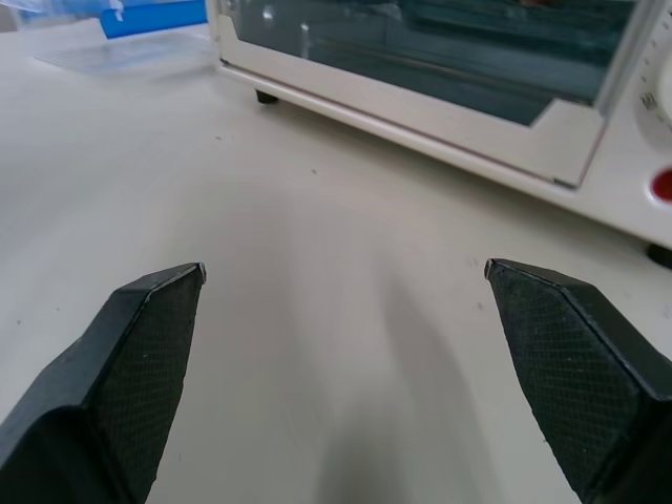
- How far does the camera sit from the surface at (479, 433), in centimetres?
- It's about 12.0 cm away.
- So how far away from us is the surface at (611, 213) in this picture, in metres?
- Maybe 0.164 m.
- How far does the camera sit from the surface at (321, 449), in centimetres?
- Maybe 11.9 cm.
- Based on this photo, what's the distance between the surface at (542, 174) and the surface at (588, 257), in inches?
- Looks like 1.9 in.
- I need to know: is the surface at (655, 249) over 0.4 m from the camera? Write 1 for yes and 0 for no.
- 0
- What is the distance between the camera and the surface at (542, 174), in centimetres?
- It's roughly 17.8 cm from the lens.
